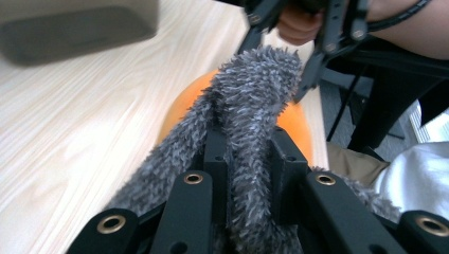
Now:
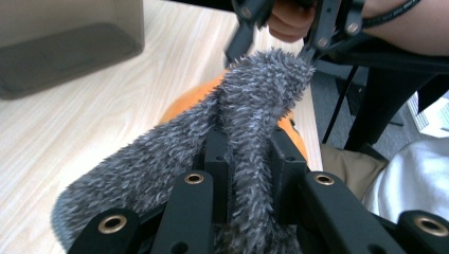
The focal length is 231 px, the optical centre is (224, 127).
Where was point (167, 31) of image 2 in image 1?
[181, 19]
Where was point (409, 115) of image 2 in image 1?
[411, 129]
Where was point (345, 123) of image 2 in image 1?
[347, 132]
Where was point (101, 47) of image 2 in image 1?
[116, 24]
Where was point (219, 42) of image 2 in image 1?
[231, 34]
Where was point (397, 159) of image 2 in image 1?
[400, 158]
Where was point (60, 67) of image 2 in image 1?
[76, 39]
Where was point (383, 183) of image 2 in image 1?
[385, 180]
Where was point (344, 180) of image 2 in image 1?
[346, 176]
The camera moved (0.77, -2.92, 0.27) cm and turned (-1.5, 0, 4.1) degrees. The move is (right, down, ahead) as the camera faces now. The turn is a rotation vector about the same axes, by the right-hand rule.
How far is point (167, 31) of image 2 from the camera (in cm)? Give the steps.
Same point in image 1: (181, 19)
Lens distortion: small
Without the rotation = (181, 19) rotated by (1.5, 0, -4.1) degrees = (173, 15)
Shift in y = 15 − 31 = -16 px
Pixels from centre = 15 − 127 = -112 px
Depth = (focal length × move down − pixels from centre × move ahead) ÷ shift = (231 × (-2.92) − (-112) × 0.27) ÷ (-16) = (-674.52 − (-30.24)) ÷ (-16) = -644.28 ÷ (-16) = 40.3 cm
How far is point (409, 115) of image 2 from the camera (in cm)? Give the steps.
Same point in image 1: (411, 129)
Lens distortion: small
Without the rotation = (411, 129) rotated by (1.5, 0, -4.1) degrees = (411, 110)
Shift in y = 110 − 115 = -5 px, too small to triangulate
Estimated depth ≈ 130.0 cm
